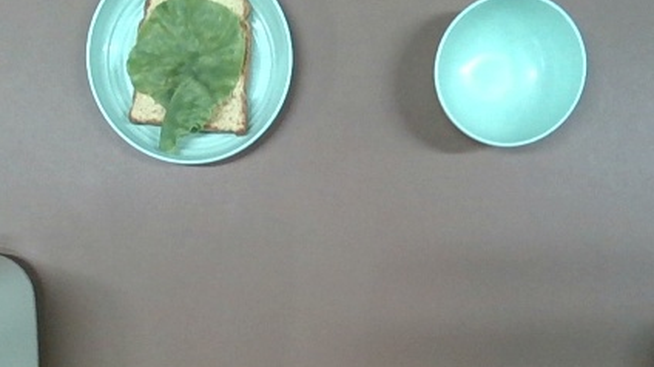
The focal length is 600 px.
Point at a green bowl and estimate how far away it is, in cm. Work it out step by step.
Pixel: (511, 53)
Edges: (435, 68), (585, 68)
Size in the image = 585 - 435 = 150 px
Physical size: about 13.4 cm
Distance from the camera = focal length * physical size / size in the image = 600 * 13.4 / 150 = 53.6 cm
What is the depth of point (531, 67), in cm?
56.8
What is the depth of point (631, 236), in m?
0.603
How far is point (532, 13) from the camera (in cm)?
54.2
